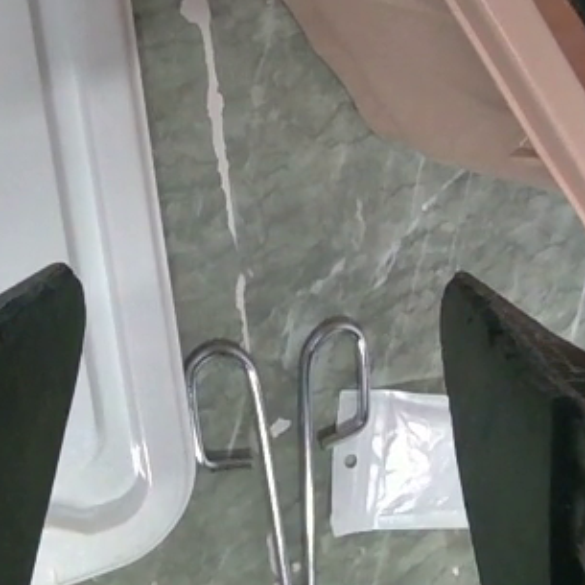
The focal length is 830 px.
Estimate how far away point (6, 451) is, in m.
0.11
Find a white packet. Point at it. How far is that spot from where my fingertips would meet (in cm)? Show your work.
Where the fingertips would meet: at (259, 282), depth: about 14.9 cm
White packet: at (403, 459), depth: about 34.1 cm
Ahead = object depth - fingertip depth = 34.1 - 14.9 = 19.2 cm
Right of the fingertips: about 5.2 cm
Down from the fingertips: about 9.5 cm
Distance = sqrt(ahead^2 + right^2 + down^2) = sqrt(19.2^2 + 5.2^2 + 9.5^2) = 22.0 cm
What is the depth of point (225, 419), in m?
0.31
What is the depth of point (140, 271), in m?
0.28
